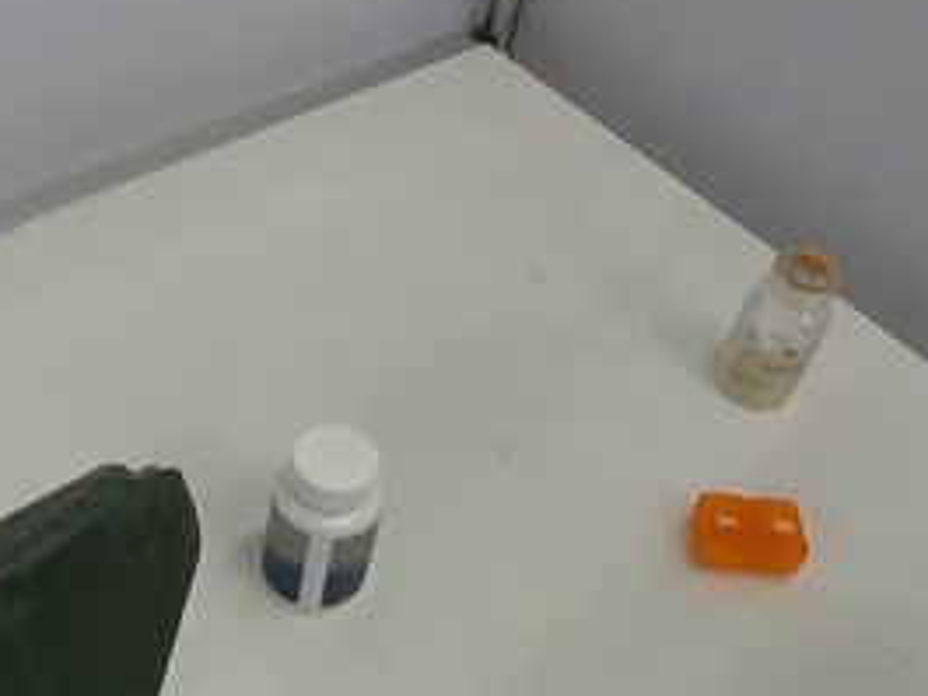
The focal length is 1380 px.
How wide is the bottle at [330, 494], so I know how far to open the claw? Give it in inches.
Approximately 1.9 inches
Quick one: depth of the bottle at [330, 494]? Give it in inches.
Approximately 23.5 inches
